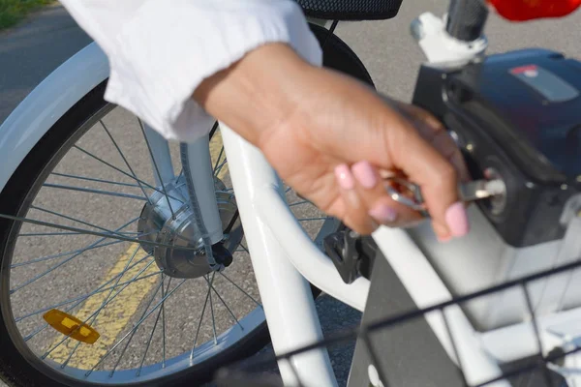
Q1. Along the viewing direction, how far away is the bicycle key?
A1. 55.3cm

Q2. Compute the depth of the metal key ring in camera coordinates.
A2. 56.6cm

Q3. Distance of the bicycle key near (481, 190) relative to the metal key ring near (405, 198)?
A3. 4.3cm

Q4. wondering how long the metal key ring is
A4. 3.2cm

